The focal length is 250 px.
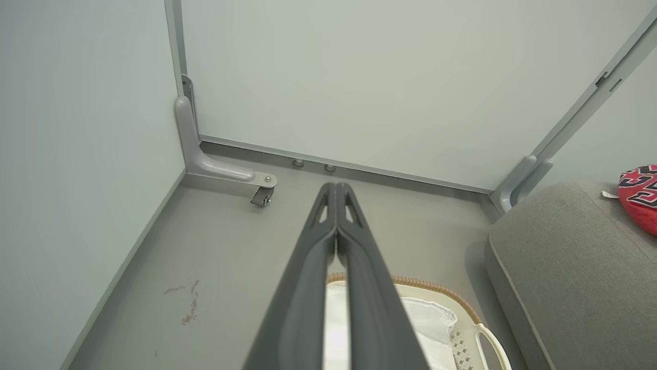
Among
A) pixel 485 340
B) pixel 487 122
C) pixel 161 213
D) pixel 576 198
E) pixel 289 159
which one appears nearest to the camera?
pixel 485 340

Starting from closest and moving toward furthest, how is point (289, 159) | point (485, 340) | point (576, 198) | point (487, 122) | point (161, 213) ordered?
point (485, 340)
point (576, 198)
point (161, 213)
point (487, 122)
point (289, 159)

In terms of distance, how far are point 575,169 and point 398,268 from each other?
68.7cm

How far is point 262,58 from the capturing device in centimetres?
54.3

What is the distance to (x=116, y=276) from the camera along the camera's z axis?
14.83 inches

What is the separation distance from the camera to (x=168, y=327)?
416 millimetres

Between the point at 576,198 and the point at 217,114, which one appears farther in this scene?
the point at 217,114

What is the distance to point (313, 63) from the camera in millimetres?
552

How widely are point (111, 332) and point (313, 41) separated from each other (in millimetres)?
650

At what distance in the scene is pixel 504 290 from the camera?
0.531m

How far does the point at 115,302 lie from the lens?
16.55 inches

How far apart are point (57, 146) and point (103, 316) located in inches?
13.10

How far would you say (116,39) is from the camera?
290mm

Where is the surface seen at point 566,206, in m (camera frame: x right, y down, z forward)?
(0.447, 0.057, 0.452)

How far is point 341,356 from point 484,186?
27.62 inches

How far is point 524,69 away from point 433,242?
485 millimetres

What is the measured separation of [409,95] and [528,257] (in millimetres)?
431

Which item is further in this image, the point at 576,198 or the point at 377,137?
the point at 377,137

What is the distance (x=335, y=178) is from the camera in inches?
31.64

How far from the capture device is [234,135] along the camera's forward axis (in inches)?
26.48

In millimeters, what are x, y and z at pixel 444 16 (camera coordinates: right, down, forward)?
(233, -323, 494)

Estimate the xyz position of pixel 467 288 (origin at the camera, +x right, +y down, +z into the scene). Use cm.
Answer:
(34.6, 27.9, 61.2)

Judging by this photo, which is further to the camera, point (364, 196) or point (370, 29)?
point (364, 196)
